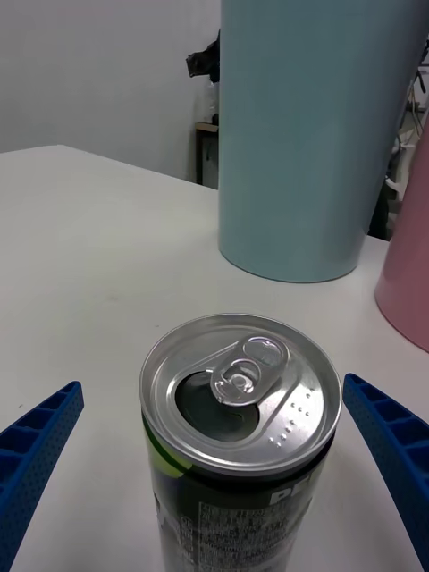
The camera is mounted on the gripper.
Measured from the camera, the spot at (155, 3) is 1370 mm away.
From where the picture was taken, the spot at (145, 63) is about 1431 mm away.
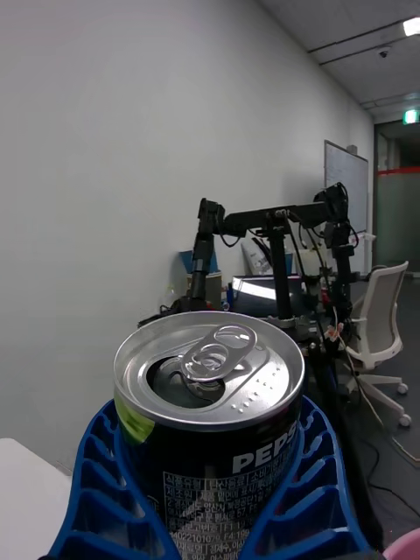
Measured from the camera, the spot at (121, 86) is 1579 mm away.
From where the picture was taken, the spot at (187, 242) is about 2003 mm away.
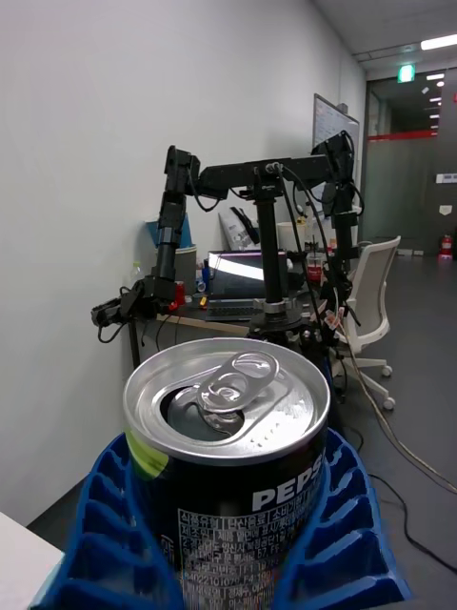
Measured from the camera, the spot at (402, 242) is 6454 mm away.
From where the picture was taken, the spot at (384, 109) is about 6088 mm away.
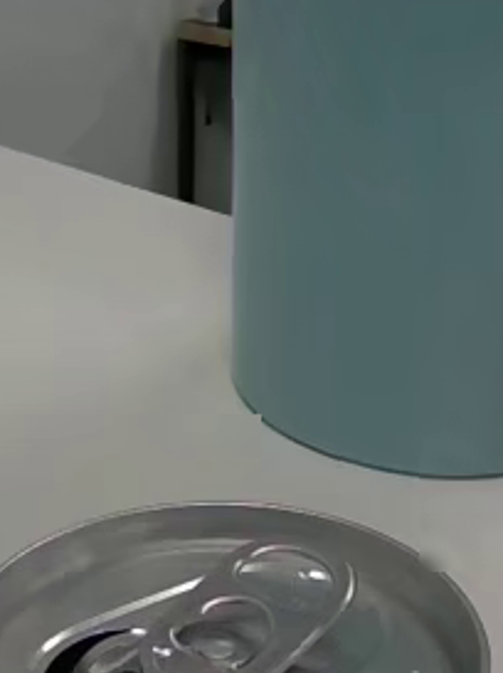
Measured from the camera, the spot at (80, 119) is 1741 mm away.
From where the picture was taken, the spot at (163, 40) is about 1845 mm away.
